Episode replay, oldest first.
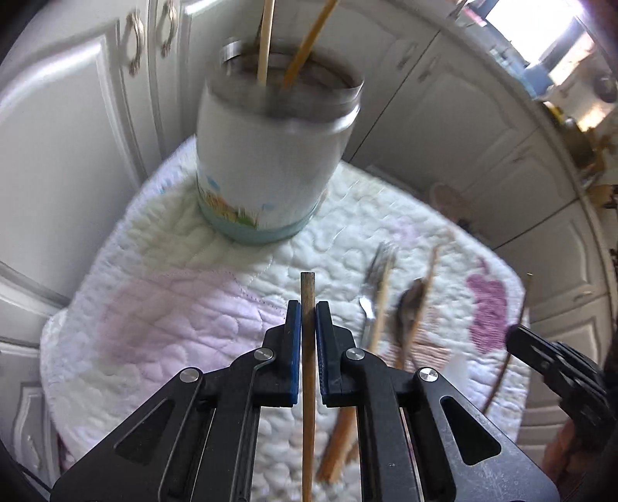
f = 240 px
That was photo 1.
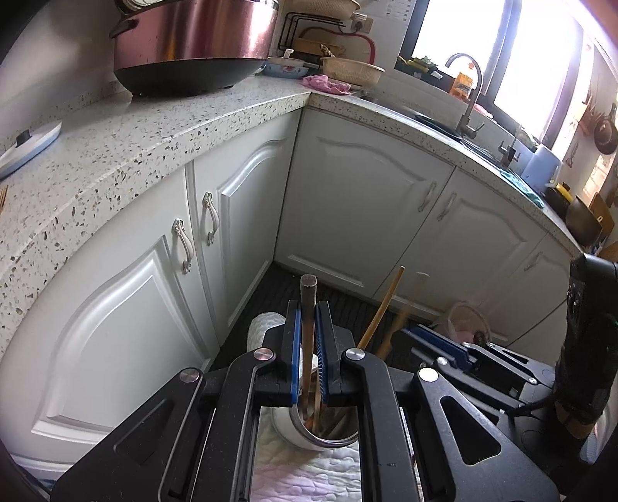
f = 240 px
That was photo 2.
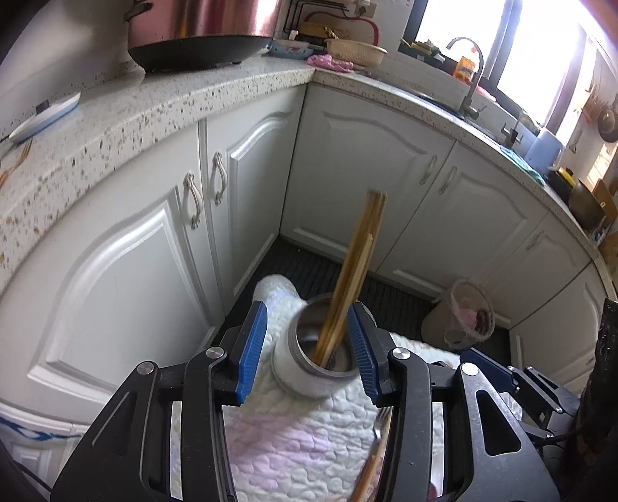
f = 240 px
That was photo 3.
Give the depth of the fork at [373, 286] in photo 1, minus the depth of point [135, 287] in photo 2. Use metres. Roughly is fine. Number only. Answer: -0.03
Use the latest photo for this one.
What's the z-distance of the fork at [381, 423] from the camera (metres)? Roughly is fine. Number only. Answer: 0.25
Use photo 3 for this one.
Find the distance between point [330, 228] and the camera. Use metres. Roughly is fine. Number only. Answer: 0.94
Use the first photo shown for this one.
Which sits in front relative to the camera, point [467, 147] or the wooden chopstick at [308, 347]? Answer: wooden chopstick at [308, 347]
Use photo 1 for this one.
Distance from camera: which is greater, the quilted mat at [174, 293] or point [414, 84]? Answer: point [414, 84]
